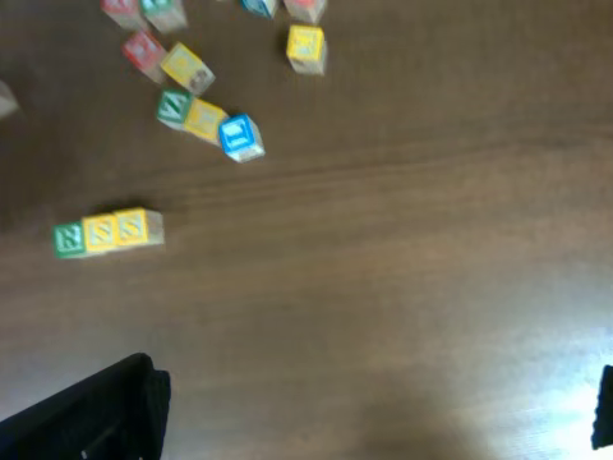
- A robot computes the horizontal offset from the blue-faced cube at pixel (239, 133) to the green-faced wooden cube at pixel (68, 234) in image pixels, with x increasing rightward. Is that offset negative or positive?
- negative
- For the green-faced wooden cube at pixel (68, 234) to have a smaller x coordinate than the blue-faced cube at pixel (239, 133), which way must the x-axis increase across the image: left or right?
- right
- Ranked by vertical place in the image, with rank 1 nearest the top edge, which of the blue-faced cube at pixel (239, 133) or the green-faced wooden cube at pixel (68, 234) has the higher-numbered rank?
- the green-faced wooden cube
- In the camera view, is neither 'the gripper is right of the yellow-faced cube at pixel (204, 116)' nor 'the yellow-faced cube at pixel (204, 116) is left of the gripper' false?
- yes
